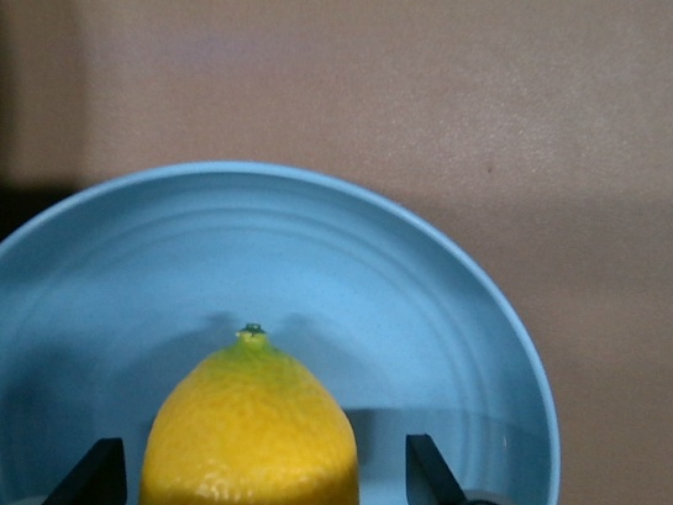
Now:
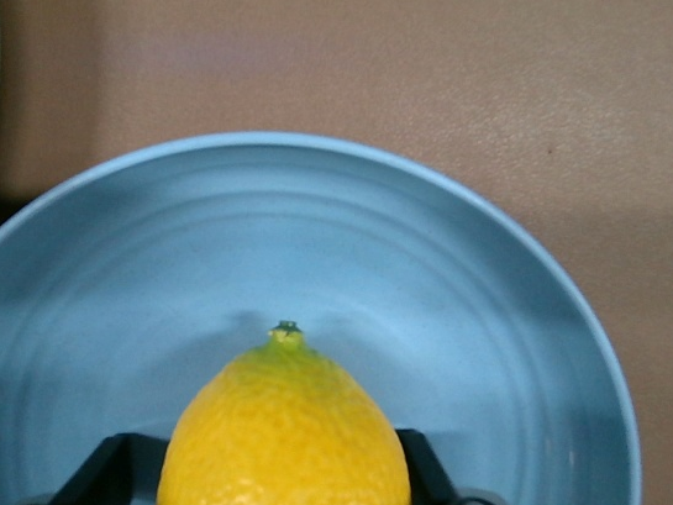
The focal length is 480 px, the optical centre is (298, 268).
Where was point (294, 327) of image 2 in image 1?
[259, 329]
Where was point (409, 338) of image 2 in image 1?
[364, 336]
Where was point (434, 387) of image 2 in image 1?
[387, 378]
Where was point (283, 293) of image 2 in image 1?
[252, 296]
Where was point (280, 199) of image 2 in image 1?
[248, 215]
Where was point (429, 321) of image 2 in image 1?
[381, 321]
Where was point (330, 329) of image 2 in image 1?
[295, 327]
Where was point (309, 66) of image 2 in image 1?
[274, 94]
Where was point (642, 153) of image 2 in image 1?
[572, 171]
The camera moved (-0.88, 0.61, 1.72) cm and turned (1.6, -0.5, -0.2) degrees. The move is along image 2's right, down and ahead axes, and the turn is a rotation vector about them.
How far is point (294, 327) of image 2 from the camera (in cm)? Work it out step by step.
Same point in image 1: (259, 329)
Lens distortion: small
With the camera's turn undone = (259, 329) rotated by (-1.6, 0.5, 0.2) degrees = (263, 342)
Parallax in x = 263 − 294 = -31 px
Pixels from centre = 263 − 298 = -35 px
Depth = (focal length × move right − pixels from centre × move ahead) / parallax = (480 × (-0.88) − (-35) × 1.72) / (-31) = (-422.4 − (-60.2)) / (-31) = -362.2 / (-31) = 11.7 cm
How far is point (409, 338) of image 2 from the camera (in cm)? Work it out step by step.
Same point in image 1: (364, 336)
Lens distortion: small
With the camera's turn undone = (364, 336) rotated by (-1.6, 0.5, 0.2) degrees = (368, 350)
Parallax in x = 368 − 409 = -41 px
Pixels from centre = 368 − 298 = 70 px
Depth = (focal length × move right − pixels from centre × move ahead) / parallax = (480 × (-0.88) − 70 × 1.72) / (-41) = (-422.4 − 120.4) / (-41) = -542.8 / (-41) = 13.2 cm
